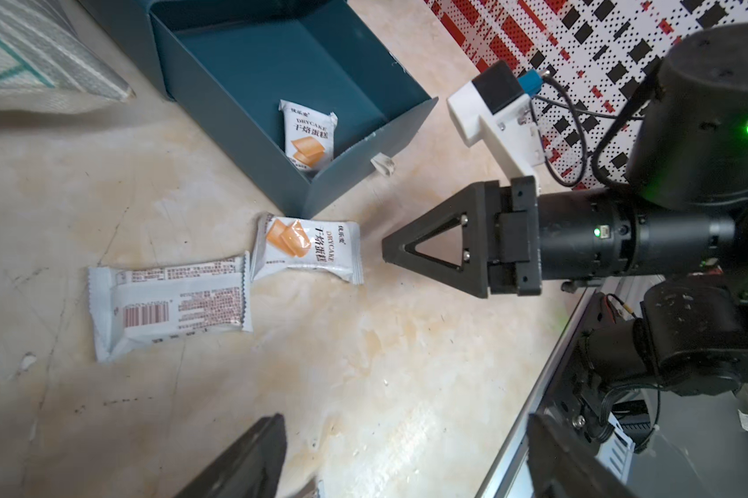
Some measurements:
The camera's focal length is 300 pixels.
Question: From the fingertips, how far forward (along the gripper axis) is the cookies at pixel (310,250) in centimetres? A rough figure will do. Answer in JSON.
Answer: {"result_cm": 15}

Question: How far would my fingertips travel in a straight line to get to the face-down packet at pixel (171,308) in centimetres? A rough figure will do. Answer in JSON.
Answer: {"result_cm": 16}

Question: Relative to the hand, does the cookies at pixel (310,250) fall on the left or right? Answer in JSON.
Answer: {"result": "left"}

